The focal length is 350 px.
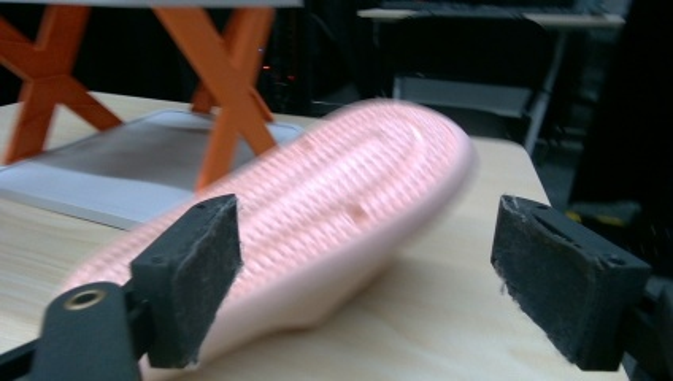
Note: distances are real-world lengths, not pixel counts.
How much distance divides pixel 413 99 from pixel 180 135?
1.733 m

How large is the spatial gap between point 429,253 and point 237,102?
20.8 centimetres

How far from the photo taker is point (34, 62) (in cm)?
35.7

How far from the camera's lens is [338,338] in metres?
0.195

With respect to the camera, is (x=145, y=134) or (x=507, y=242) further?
(x=145, y=134)

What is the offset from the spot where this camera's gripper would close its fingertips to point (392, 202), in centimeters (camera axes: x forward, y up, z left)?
(5.0, 0.1, -1.8)

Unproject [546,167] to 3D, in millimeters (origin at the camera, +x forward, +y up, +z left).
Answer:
(1881, 124, -1156)

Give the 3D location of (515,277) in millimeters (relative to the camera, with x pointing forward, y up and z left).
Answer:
(87, -22, -46)

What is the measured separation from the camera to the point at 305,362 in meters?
0.182

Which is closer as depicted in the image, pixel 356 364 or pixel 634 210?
pixel 356 364

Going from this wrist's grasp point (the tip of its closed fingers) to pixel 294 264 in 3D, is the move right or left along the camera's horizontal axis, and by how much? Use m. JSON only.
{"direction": "left", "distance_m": 0.027}

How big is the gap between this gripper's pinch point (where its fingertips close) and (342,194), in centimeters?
6.4

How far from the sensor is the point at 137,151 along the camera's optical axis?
39.4 centimetres

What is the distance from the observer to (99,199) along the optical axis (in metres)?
0.301

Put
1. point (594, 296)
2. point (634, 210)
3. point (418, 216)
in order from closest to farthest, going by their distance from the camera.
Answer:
1. point (594, 296)
2. point (418, 216)
3. point (634, 210)

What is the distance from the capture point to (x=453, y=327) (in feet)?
0.665

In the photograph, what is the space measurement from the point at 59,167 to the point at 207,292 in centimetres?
37.9

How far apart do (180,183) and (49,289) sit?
5.24 inches

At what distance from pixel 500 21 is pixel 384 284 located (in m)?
0.828

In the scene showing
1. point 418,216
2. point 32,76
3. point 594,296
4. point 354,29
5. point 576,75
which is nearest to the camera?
point 594,296

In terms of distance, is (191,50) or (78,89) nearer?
(191,50)

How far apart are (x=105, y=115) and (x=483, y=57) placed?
0.855 metres

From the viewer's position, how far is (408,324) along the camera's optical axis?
20.4 centimetres

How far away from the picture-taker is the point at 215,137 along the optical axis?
0.291 m

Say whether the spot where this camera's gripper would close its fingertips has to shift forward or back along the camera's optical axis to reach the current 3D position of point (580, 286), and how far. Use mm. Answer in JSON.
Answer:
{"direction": "back", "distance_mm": 46}

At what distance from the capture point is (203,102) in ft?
1.679

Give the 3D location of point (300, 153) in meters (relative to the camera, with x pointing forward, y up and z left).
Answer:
(0.209, 0.022, 0.021)
